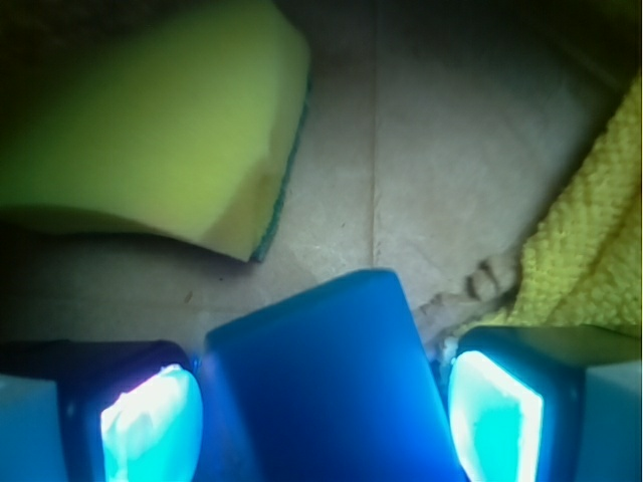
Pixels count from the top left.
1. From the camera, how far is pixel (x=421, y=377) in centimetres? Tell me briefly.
Maybe 4.5 cm.
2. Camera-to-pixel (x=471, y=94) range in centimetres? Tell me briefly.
Depth: 7.3 cm.
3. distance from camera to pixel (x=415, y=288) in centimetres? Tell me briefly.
Close to 6.6 cm.
